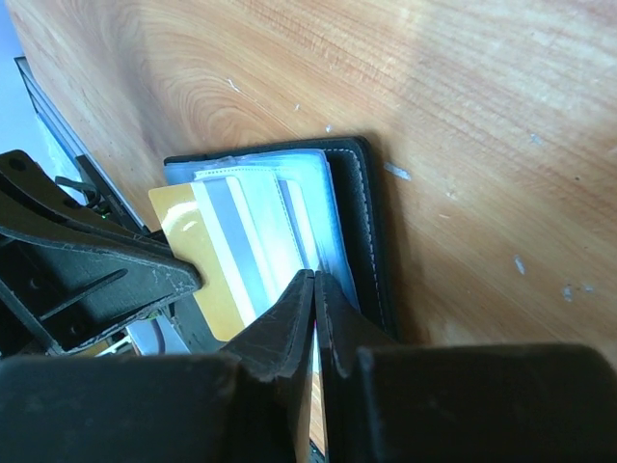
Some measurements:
In this picture, how far from the camera is the spot at pixel [404, 82]?
around 0.095 m
What's the distance from my viewpoint to the spot at pixel [384, 203]?
around 0.118 m
Work out how far the spot at pixel [384, 203] is from the spot at pixel [610, 88].
around 0.062 m
